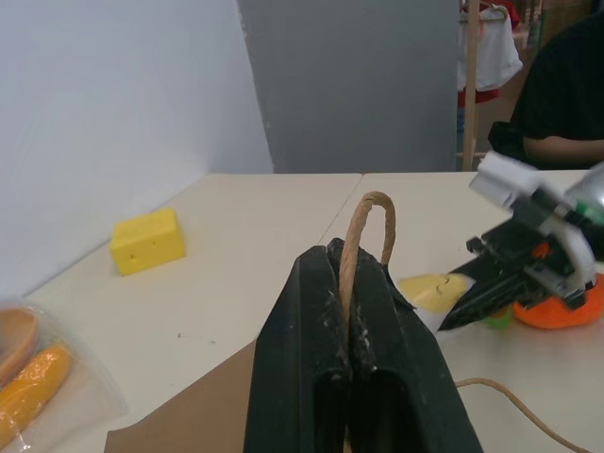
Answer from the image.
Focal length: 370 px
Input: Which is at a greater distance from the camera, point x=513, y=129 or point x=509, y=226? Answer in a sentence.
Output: Point x=513, y=129 is deeper.
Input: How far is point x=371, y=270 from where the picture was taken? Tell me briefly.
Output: Looks like 7.3 centimeters.
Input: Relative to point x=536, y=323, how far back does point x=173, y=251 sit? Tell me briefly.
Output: About 24.5 centimeters.
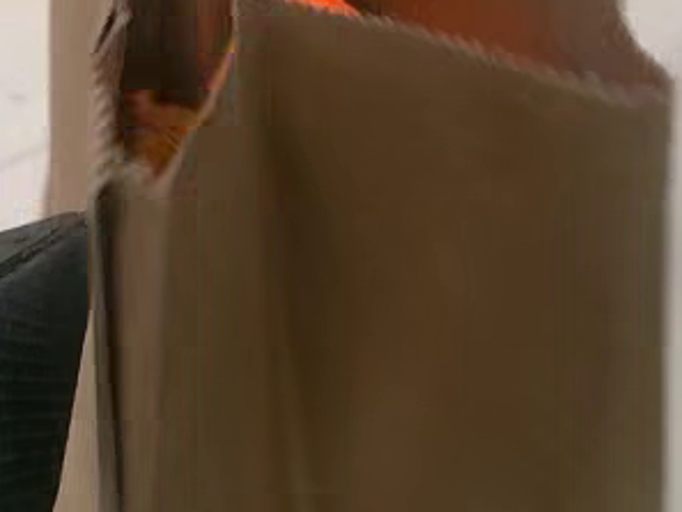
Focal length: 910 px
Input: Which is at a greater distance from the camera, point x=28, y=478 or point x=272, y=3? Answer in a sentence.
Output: Point x=272, y=3 is deeper.
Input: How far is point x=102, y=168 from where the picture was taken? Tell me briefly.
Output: Looks like 9.0 centimeters.
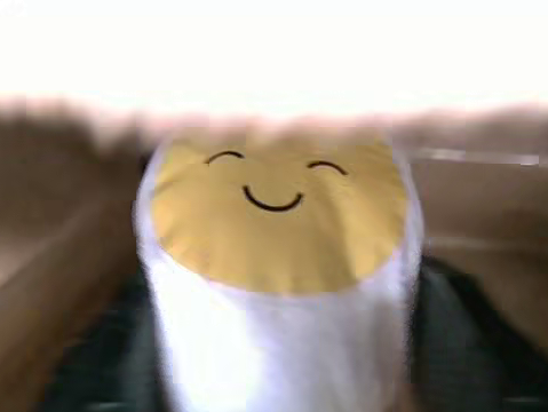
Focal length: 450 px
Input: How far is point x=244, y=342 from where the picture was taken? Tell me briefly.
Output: Looks like 6.9 centimeters.
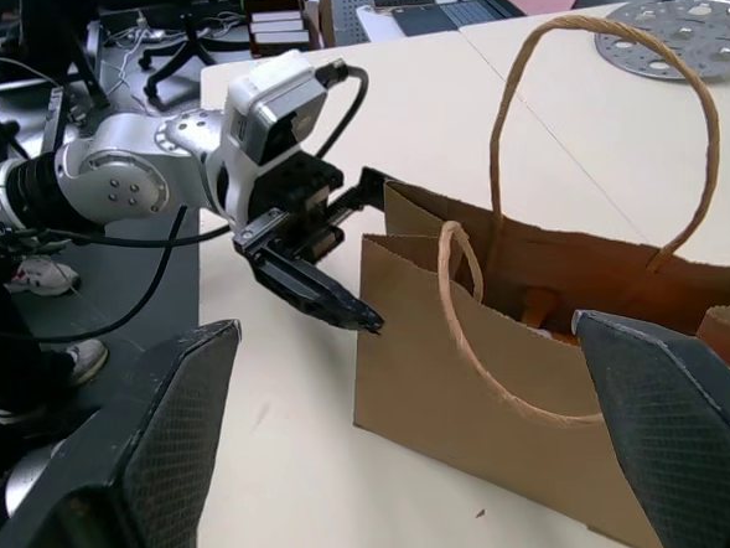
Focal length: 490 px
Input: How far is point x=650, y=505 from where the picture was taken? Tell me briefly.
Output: Looks like 7.8 centimeters.
